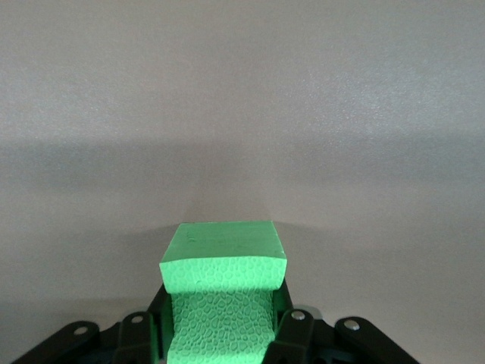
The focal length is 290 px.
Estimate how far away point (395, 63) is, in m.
0.176
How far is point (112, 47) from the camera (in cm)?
17.3
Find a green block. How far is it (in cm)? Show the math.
Pixel: (223, 268)
Endpoints: (169, 292), (272, 292)
Apparent size = 272 - 169 = 103 px
Real size ≈ 4.8 cm
Distance from the camera = focal length * real size / apparent size = 290 * 4.8 / 103 = 13.5 cm
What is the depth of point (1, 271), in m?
0.196
